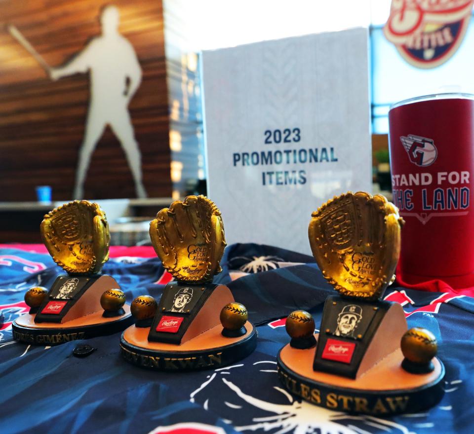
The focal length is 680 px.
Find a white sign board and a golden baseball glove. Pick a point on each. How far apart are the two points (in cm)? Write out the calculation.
White sign board: pixel (286, 131), depth ~ 93.1 cm
Golden baseball glove: pixel (356, 243), depth ~ 52.7 cm
Offset in the image plane ~ 14.0 cm
Depth offset = 93.1 - 52.7 = 40.4 cm
Distance = sqrt(offset in the image plane**2 + depth offset**2) = sqrt(14.0**2 + 40.4**2) = 42.8 cm
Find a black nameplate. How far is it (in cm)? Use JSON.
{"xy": [346, 334], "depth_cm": 48.9}
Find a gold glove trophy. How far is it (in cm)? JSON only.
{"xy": [360, 320], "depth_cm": 49.4}
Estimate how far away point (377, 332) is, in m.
0.486
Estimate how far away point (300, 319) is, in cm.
52.2
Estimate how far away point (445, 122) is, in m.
0.750
